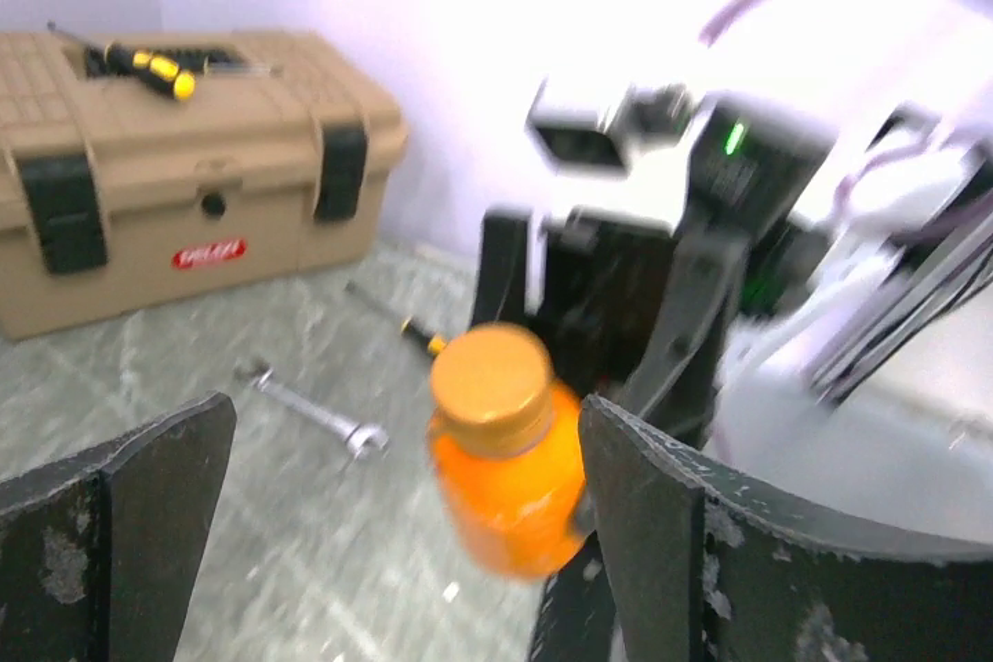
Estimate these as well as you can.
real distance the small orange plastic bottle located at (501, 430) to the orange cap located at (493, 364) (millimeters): 22
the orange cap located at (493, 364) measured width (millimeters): 37
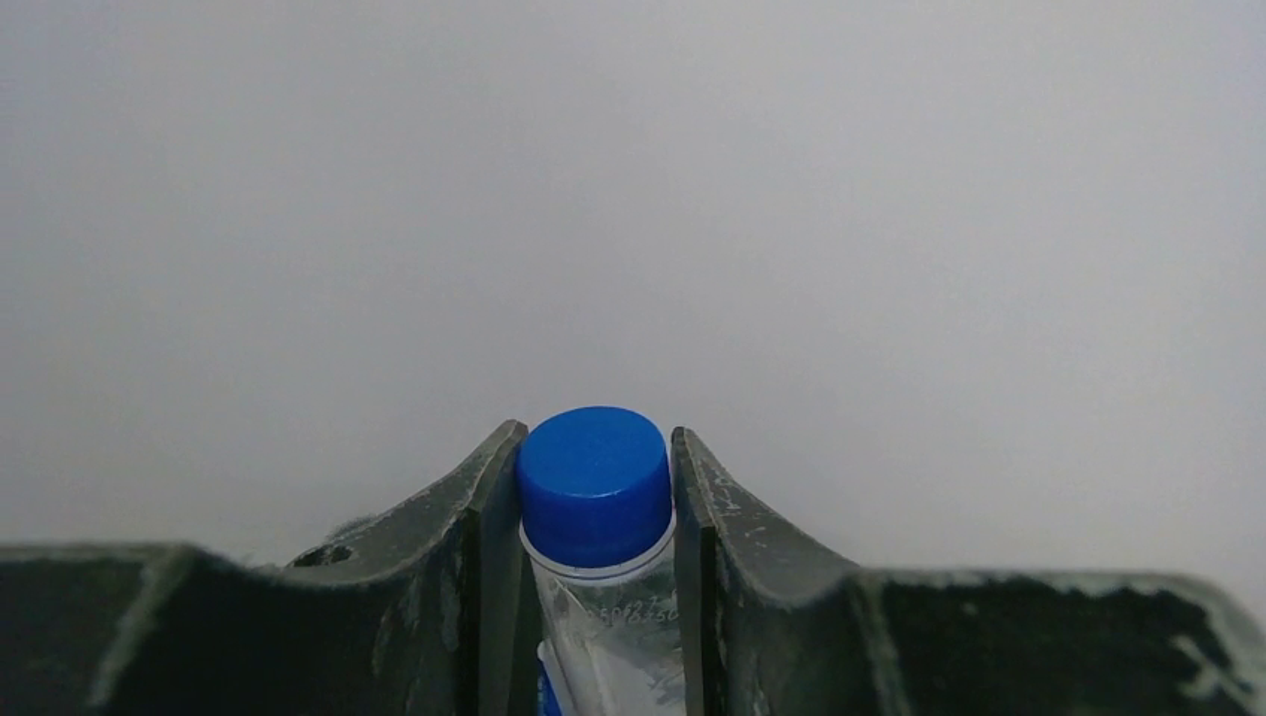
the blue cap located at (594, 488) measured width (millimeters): 27
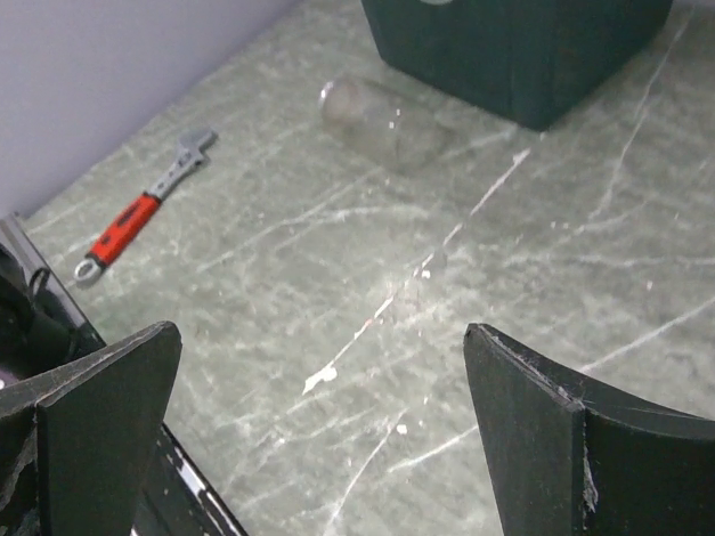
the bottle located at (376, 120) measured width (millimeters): 73
